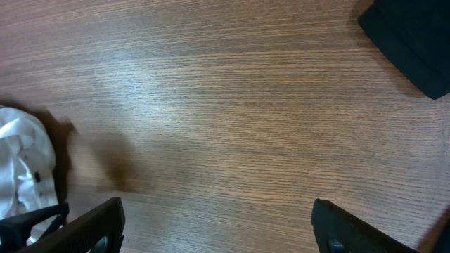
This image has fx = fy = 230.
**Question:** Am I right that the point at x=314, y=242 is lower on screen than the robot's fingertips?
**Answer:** yes

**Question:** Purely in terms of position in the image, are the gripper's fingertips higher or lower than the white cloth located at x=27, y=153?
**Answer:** lower

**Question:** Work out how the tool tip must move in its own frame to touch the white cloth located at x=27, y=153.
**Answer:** left by 23.3 cm, down by 7.0 cm, forward by 15.6 cm

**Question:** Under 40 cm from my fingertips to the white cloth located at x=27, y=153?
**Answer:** yes

